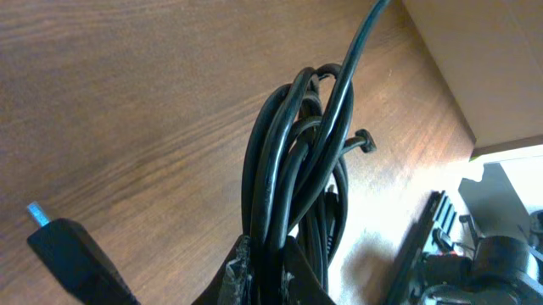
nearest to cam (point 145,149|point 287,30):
Point 145,149
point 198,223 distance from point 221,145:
9.2 centimetres
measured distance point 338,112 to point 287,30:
38.7 centimetres
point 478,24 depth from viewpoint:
69.3 centimetres
